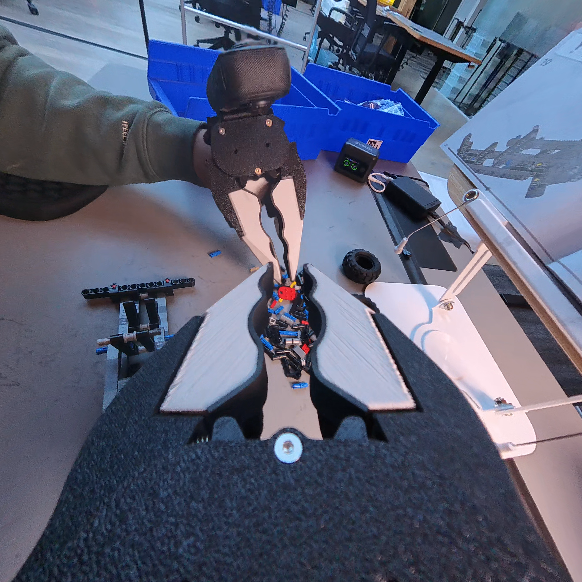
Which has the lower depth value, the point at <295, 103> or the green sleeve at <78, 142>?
Looks like the green sleeve at <78, 142>.

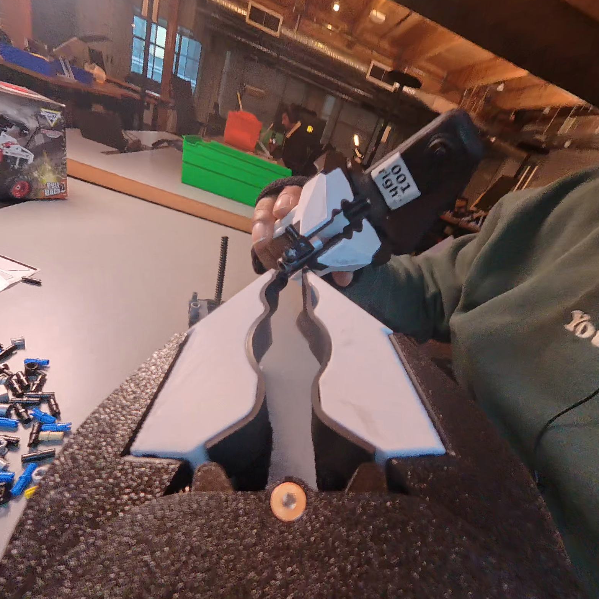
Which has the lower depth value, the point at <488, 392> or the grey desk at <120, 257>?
Looks like the point at <488, 392>.

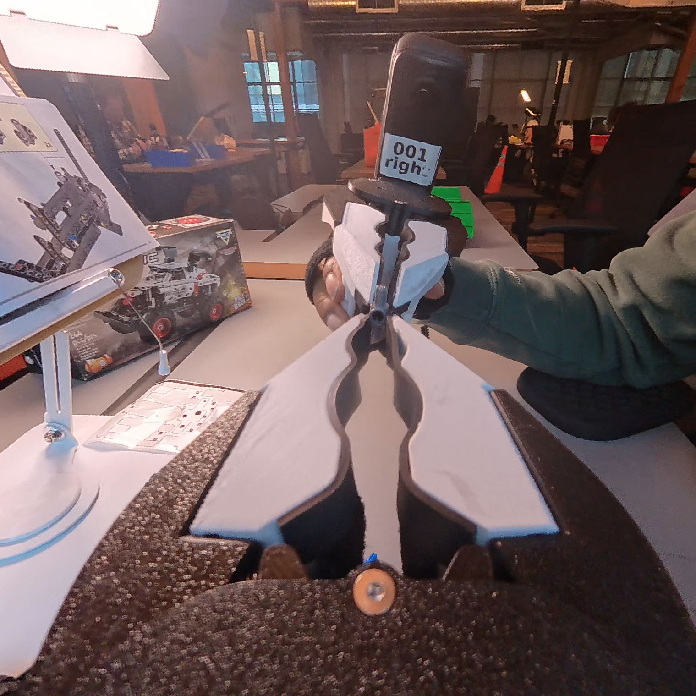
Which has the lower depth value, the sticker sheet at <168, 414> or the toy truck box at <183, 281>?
Looks like the sticker sheet.

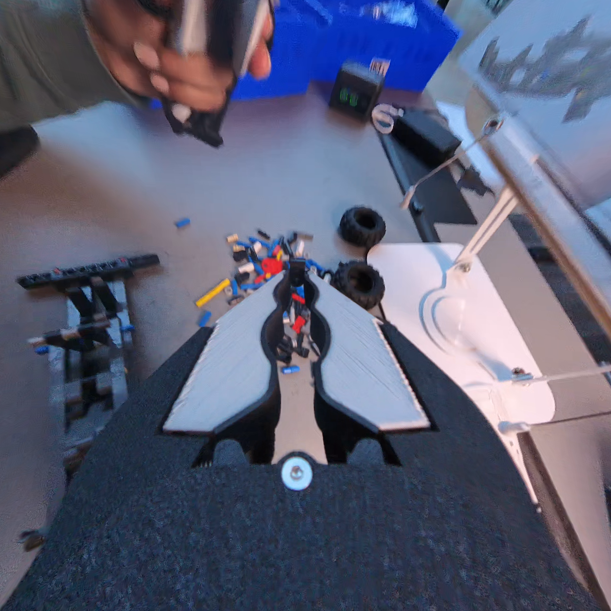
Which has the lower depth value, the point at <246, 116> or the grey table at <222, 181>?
Looks like the grey table at <222, 181>.

